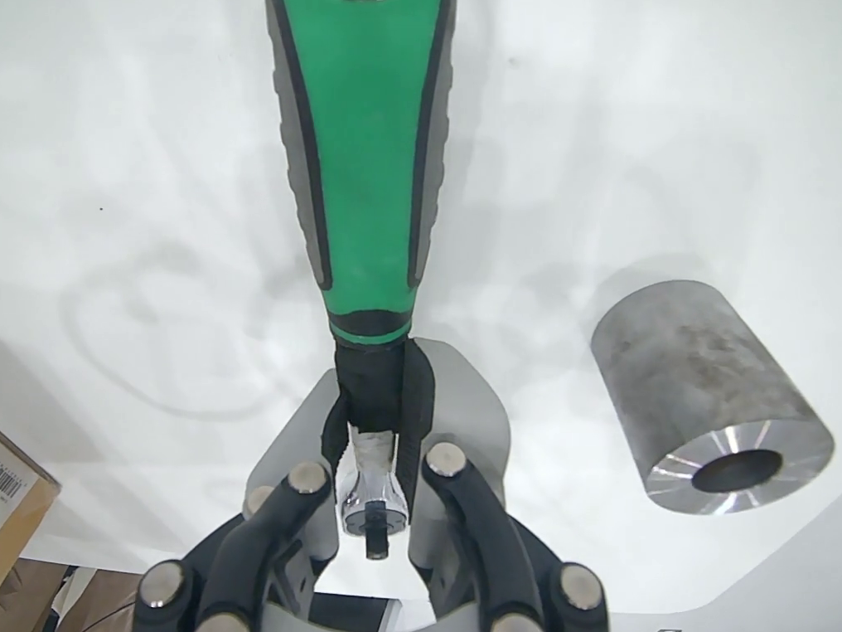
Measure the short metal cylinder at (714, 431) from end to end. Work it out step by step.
Real size ~ 6.3 cm
Opposite edges: (620, 301), (768, 504)
Size in the image = sqrt((768 - 620)**2 + (504 - 301)**2) = 251 px
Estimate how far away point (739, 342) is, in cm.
9.2
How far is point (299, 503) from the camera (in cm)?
7.7
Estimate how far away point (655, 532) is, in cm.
20.7
